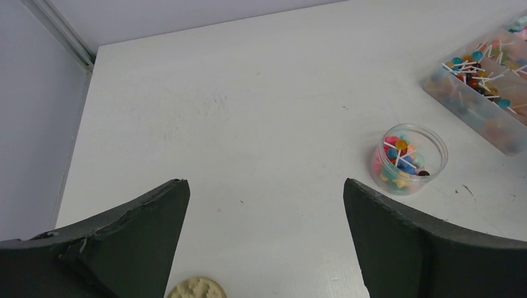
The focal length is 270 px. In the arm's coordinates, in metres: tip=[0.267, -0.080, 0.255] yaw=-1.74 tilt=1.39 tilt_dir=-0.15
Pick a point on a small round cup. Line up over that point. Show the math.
Small round cup: pixel (419, 159)
Where the gripper would land: (280, 253)
Error right in the image ≈ 0.195 m
Error up in the image ≈ 0.116 m
Image right, in the arm's axes = (cos(yaw), sin(yaw)) = (cos(-1.74), sin(-1.74)) = (-0.168, -0.986)
Image up, in the arm's axes = (-sin(yaw), cos(yaw)) = (0.986, -0.168)
Move = error right × image right + error up × image up = 0.195 × (-0.168, -0.986) + 0.116 × (0.986, -0.168) = (0.082, -0.212) m
Goal = tip + move = (0.267, -0.080) + (0.082, -0.212) = (0.349, -0.292) m
Length of the move = √(0.082² + (-0.212)²) = 0.227 m
Lined up before the move (within 0.02 m)? 0.227 ≥ 0.02, so no
